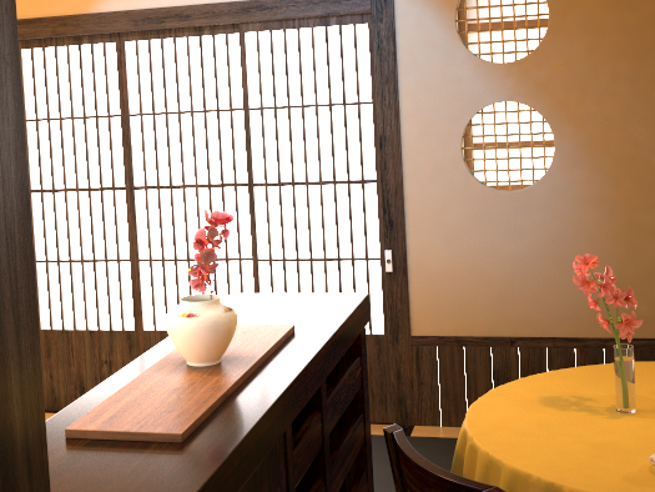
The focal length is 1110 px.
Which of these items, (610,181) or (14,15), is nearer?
(14,15)

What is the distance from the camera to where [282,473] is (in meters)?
2.72

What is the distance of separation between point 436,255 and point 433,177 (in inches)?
14.6

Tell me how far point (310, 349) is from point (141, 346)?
9.52 feet

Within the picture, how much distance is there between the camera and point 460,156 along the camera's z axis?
5.26 meters

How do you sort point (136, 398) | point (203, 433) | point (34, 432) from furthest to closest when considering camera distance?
point (136, 398), point (203, 433), point (34, 432)

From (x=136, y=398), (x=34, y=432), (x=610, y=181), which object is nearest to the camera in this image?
(x=34, y=432)

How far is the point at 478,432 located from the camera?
3.20 metres

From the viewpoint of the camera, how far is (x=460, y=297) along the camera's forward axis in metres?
5.37

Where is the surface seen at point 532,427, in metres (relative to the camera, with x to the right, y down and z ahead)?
(0.57, 0.50, 3.23)

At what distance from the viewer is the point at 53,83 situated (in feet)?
26.2

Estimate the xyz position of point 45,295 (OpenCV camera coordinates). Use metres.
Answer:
(-2.11, 0.37, 8.19)

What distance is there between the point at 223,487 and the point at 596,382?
5.84 ft

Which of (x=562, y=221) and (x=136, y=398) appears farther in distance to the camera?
(x=562, y=221)

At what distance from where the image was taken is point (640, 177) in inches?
201

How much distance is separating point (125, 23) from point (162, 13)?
8.2 inches

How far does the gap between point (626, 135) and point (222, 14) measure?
1.99 m

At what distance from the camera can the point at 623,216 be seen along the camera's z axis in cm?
516

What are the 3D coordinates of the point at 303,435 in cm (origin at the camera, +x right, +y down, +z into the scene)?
(-6, 49, 295)

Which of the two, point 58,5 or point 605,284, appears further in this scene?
point 58,5

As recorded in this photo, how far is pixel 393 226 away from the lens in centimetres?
538

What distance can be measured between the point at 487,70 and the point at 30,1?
237cm

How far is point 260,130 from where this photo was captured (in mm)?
7395
